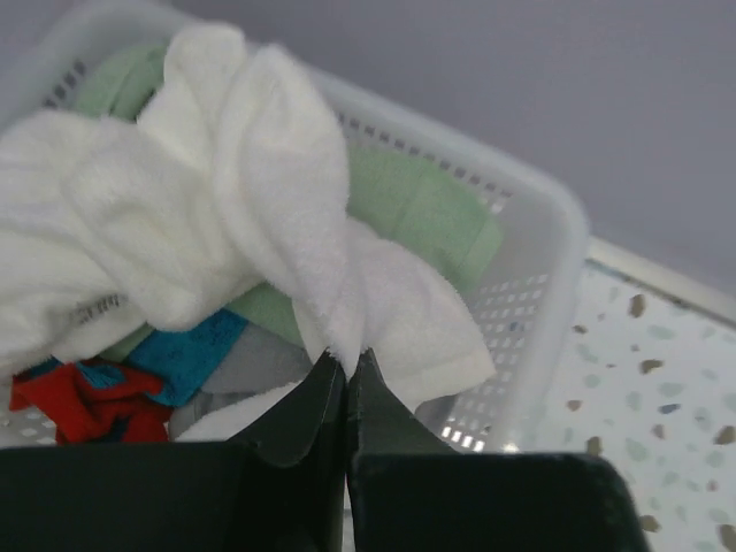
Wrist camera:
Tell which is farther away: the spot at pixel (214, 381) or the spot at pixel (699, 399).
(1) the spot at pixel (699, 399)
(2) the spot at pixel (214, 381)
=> 1
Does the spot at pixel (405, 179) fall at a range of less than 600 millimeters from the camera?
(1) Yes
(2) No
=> 1
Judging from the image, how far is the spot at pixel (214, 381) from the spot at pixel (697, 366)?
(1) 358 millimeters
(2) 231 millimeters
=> 1
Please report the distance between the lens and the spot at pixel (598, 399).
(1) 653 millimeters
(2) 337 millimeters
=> 2
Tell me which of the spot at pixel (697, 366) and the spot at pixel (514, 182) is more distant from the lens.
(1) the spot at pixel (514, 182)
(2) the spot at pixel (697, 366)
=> 2
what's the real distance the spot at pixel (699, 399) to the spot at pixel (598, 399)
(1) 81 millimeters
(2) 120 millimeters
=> 1
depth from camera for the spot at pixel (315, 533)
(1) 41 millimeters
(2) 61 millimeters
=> 2
